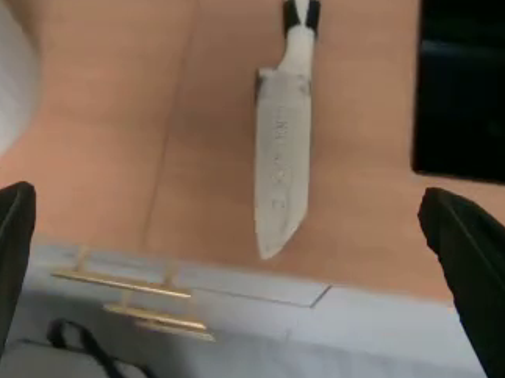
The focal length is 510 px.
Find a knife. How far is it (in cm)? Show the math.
Pixel: (285, 80)
Opposite edges: (257, 105), (310, 108)
Span in pixels = √((310 − 257)² + (108 − 105)²) = 53 px
Real span ≈ 3.9 cm
Distance = focal length × real span ÷ span in pixels = 510 × 3.9 ÷ 53 = 37.5 cm
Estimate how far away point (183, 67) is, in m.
0.41
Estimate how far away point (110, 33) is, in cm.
42.5
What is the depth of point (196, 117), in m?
0.39
